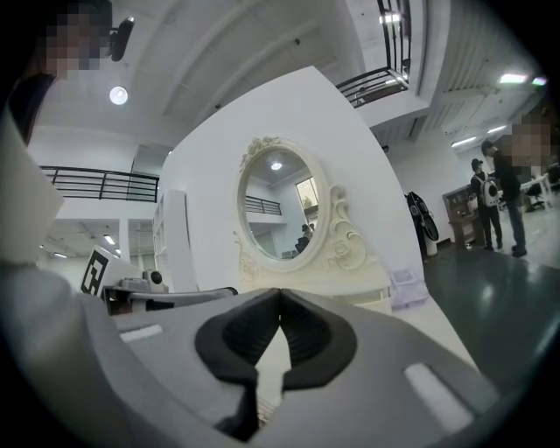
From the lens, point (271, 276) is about 630 millimeters away.
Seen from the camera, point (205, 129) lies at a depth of 1230 millimeters.
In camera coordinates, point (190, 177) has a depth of 1326 millimeters.
